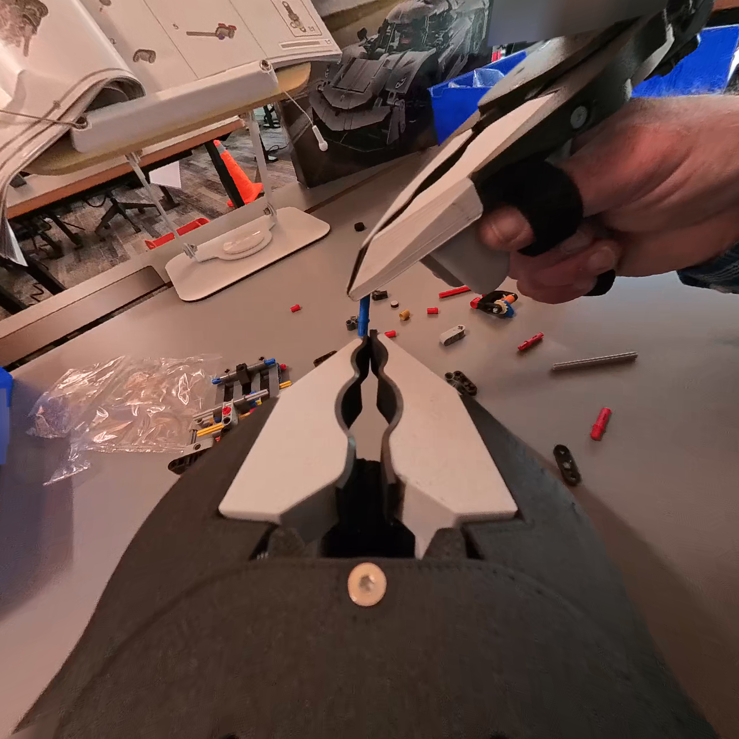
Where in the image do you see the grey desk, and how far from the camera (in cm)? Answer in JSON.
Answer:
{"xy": [654, 454], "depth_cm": 17.5}

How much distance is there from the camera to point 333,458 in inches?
2.96

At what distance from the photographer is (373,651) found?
0.04 meters

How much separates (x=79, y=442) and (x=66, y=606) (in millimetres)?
134

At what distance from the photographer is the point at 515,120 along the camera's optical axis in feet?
0.38

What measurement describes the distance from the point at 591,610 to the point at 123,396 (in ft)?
1.19

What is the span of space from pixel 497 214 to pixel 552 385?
0.14 metres

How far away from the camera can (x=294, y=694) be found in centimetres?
3.9

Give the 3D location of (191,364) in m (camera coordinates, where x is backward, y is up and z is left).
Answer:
(-0.306, 0.005, 0.175)

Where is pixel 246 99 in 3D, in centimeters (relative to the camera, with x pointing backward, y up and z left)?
(-34.0, 29.7, 13.5)

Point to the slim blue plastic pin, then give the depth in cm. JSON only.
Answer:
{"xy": [363, 316], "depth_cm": 15.3}

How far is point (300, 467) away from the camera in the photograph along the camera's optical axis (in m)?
0.07

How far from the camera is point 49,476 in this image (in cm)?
25.1

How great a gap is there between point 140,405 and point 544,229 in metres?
0.33

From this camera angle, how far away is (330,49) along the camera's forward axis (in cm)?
38.2

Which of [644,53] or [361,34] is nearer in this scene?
[644,53]

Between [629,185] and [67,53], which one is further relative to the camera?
[67,53]

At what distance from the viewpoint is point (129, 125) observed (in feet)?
0.96

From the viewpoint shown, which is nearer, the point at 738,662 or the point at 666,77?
the point at 738,662
